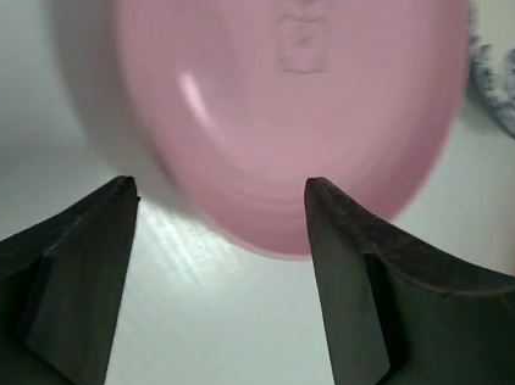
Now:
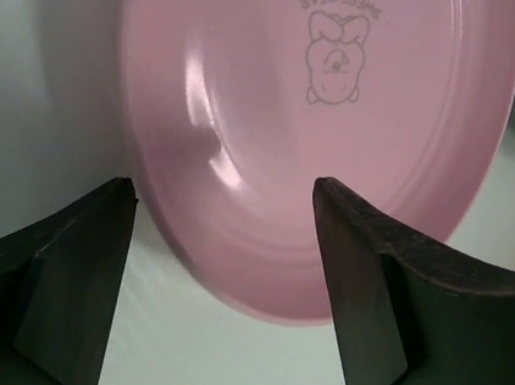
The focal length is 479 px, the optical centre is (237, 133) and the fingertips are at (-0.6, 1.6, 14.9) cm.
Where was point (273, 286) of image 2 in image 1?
[263, 231]
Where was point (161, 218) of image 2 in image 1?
[168, 170]
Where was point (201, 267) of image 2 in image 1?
[204, 209]
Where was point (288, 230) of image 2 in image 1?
[274, 187]
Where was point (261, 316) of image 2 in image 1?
[259, 250]
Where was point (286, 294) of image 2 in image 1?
[274, 237]
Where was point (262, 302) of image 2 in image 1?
[258, 241]
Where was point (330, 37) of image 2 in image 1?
[295, 15]
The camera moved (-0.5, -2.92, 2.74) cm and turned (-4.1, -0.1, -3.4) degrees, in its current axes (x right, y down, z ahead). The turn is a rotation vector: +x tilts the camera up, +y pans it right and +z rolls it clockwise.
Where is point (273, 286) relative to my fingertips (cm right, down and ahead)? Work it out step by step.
Match in image 1: (263, 231)
Lens distortion: small
Without the rotation = (263, 231) rotated by (4.1, 0.1, 3.4) degrees = (259, 197)
Parallax in y = 197 - 286 = -89 px
Pixels from centre = 197 - 133 = 64 px
Depth = (focal length * move down - pixels from centre * move ahead) / parallax = (479 * (-2.92) - 64 * 2.74) / (-89) = (-1398.68 - 175.36) / (-89) = -1574.04 / (-89) = 17.7 cm
Right of the camera = (x - centre x) * depth / focal length = (273 - 237) * 17.7 / 479 = 1.3 cm
Down from the camera = (y - centre y) * depth / focal length = (286 - 133) * 17.7 / 479 = 5.7 cm
From the fingertips = (right, down, depth) - fingertips = (1.3, 5.7, 17.7) - (-0.6, 1.6, 14.9) = (1.9, 4.1, 2.8) cm
Would closing now pinch that exact spot? no
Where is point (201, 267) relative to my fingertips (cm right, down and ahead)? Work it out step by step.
Match in image 1: (204, 209)
Lens distortion: small
Without the rotation = (204, 209) rotated by (4.1, 0.1, 3.4) degrees = (202, 172)
Parallax in y = 172 - 267 = -95 px
Pixels from centre = 172 - 133 = 39 px
Depth = (focal length * move down - pixels from centre * move ahead) / parallax = (479 * (-2.92) - 39 * 2.74) / (-95) = (-1398.68 - 106.86) / (-95) = -1505.54 / (-95) = 15.8 cm
Right of the camera = (x - centre x) * depth / focal length = (201 - 237) * 15.8 / 479 = -1.2 cm
Down from the camera = (y - centre y) * depth / focal length = (267 - 133) * 15.8 / 479 = 4.4 cm
From the fingertips = (right, down, depth) - fingertips = (-1.2, 4.4, 15.8) - (-0.6, 1.6, 14.9) = (-0.6, 2.8, 0.9) cm
Would closing now pinch that exact spot? no
